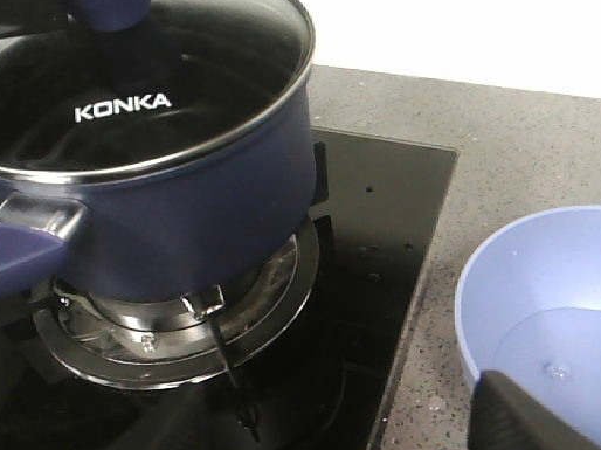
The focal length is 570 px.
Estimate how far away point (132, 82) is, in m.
0.237
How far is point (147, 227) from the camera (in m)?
0.230
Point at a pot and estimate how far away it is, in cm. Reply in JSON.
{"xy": [105, 200], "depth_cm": 21.5}
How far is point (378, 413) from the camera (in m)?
0.300
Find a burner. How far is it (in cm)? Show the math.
Pixel: (121, 344)
Edge pixels: (50, 350), (311, 286)
Size in the image = sqrt((311 - 50)^2 + (350 - 286)^2) = 269 px
Physical size: about 15.0 cm
Distance from the camera = focal length * physical size / size in the image = 570 * 15.0 / 269 = 31.8 cm
